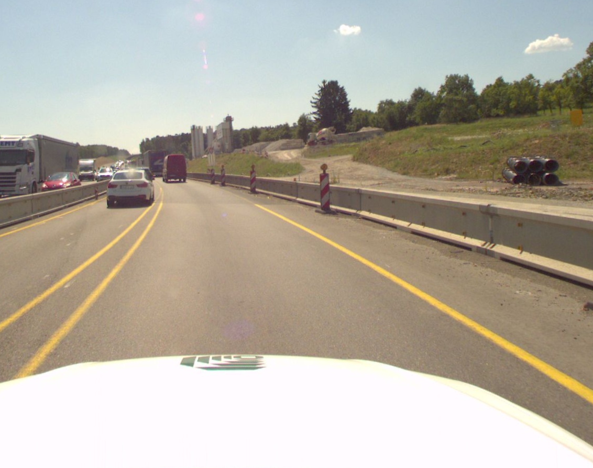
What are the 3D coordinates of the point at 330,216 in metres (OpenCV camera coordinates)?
(0.86, -0.51, 14.75)

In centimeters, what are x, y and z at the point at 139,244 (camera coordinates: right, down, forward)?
(-320, 23, 1001)

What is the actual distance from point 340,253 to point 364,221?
16.1 ft

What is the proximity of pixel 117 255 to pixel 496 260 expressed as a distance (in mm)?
6057

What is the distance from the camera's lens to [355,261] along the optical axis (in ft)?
26.8

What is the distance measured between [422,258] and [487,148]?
3683 cm

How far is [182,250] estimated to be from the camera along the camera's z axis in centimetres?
944

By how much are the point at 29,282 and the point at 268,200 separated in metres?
15.0

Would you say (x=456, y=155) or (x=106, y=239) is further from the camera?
(x=456, y=155)

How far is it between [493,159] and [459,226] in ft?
109

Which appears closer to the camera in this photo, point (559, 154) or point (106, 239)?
point (106, 239)

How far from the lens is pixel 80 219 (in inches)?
615

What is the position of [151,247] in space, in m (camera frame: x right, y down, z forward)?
(-2.87, 0.27, 9.70)

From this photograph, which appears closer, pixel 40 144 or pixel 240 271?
pixel 240 271

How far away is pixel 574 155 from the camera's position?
118 feet

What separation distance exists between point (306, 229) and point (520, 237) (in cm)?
511

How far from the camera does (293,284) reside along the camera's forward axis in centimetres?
665

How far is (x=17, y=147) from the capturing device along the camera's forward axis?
28754 mm

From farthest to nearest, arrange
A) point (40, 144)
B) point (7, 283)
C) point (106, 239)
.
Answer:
point (40, 144), point (106, 239), point (7, 283)

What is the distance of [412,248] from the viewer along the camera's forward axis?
9.25m

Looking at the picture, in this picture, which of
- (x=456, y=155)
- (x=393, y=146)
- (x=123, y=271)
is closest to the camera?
(x=123, y=271)

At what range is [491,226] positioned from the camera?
28.3ft

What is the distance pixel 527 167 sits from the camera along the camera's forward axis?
31337 mm
